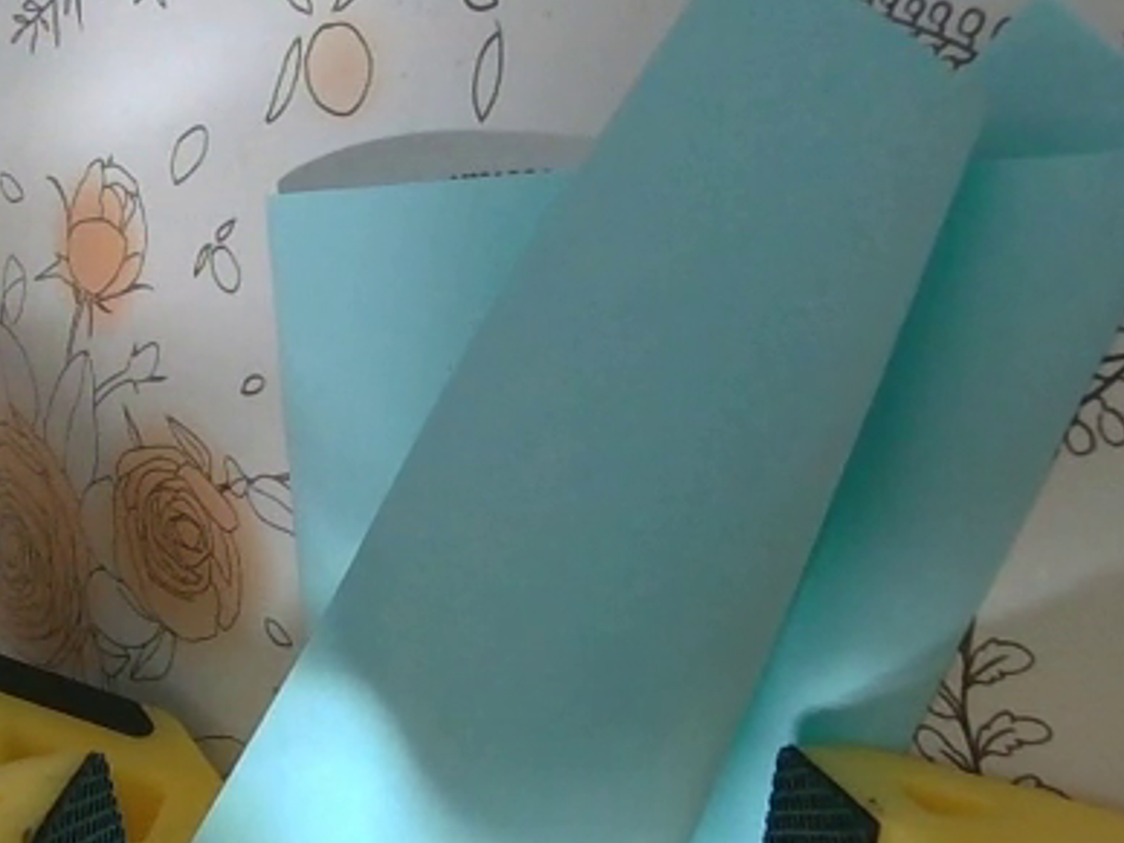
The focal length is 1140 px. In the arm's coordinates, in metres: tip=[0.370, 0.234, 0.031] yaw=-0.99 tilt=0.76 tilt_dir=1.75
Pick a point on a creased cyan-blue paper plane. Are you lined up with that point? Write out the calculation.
Creased cyan-blue paper plane: pixel (464, 798)
Where the gripper would land, going straight down: (485, 779)
Offset right in the image ≈ -0.003 m
Offset up in the image ≈ -0.003 m
Image right, in the arm's axes = (cos(yaw), sin(yaw)) = (cos(-0.99), sin(-0.99)) = (0.549, -0.836)
Image up, in the arm's axes = (-sin(yaw), cos(yaw)) = (0.836, 0.549)
Move = offset right × image right + offset up × image up = -0.003 × (0.549, -0.836) + (-0.003) × (0.836, 0.549) = (-0.004, 0.001) m
Goal = tip + move = (0.370, 0.234) + (-0.004, 0.001) = (0.366, 0.235) m
Distance to move = √((-0.004)² + 0.001²) = 0.004 m
Lined up (within 0.02 m)? 0.004 < 0.02, so yes
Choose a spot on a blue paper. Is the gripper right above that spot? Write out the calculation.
Blue paper: pixel (1087, 154)
Where the gripper would land, going straight down: (485, 779)
Offset right in the image ≈ 0.040 m
Offset up in the image ≈ 0.052 m
Image right, in the arm's axes = (cos(yaw), sin(yaw)) = (cos(-0.99), sin(-0.99)) = (0.549, -0.836)
Image up, in the arm's axes = (-sin(yaw), cos(yaw)) = (0.836, 0.549)
Move = offset right × image right + offset up × image up = 0.040 × (0.549, -0.836) + 0.052 × (0.836, 0.549) = (0.065, -0.005) m
Goal = tip + move = (0.370, 0.234) + (0.065, -0.005) = (0.435, 0.229) m
Distance to move = √(0.065² + (-0.005)²) = 0.065 m
Lined up (within 0.02 m)? 0.065 ≥ 0.02, so no
